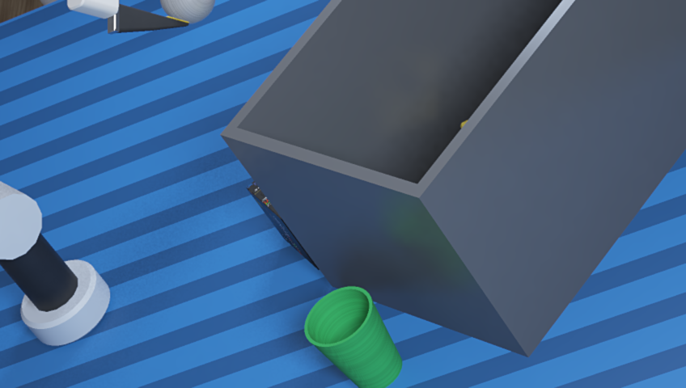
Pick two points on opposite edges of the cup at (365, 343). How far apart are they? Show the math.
Actual size ≈ 9.8 cm
Edge pixels: (320, 299), (397, 375)
Apparent size = √((397 − 320)² + (375 − 299)²) = 108 px
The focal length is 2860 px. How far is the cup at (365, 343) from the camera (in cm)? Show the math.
Depth = focal length × actual size / apparent size = 2860 × 9.8 / 108 = 259.5 cm
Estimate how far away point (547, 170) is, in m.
2.475
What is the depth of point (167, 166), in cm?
294.1
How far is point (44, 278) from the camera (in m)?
2.787
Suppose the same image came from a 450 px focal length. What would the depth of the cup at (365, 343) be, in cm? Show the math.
Depth = focal length × actual size / apparent size = 450 × 9.8 / 108 = 40.8 cm
